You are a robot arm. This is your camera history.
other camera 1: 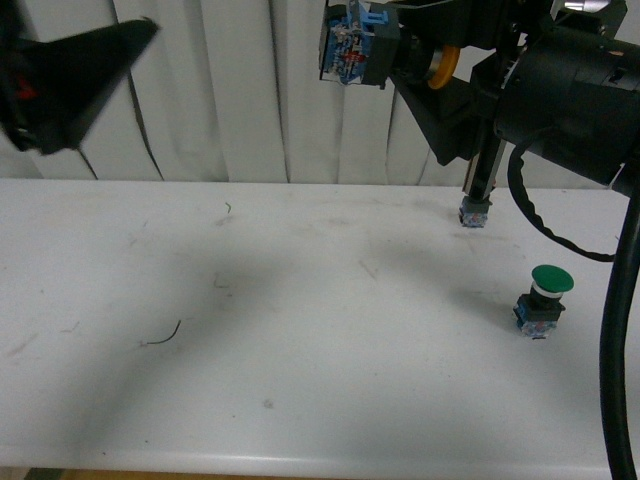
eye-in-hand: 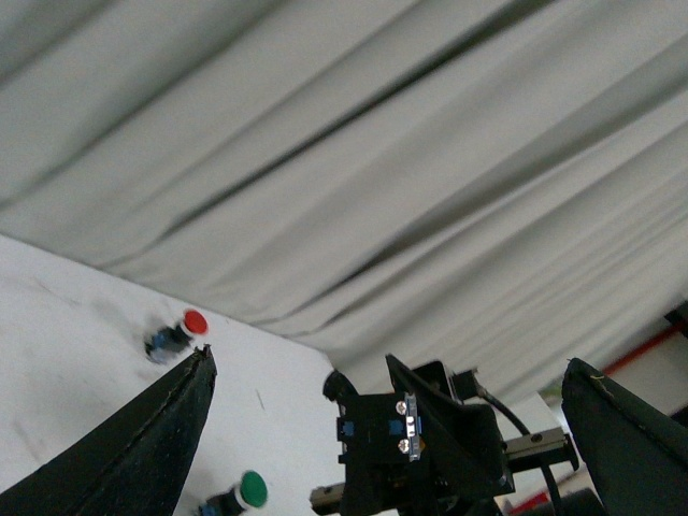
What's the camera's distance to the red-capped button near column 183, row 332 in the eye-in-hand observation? 53.7 cm
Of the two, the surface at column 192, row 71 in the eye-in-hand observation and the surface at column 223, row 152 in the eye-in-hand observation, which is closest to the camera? The surface at column 192, row 71 in the eye-in-hand observation
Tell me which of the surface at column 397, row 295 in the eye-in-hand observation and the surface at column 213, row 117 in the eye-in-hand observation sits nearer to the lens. The surface at column 213, row 117 in the eye-in-hand observation
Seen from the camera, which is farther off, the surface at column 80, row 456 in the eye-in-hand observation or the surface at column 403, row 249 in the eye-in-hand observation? The surface at column 403, row 249 in the eye-in-hand observation
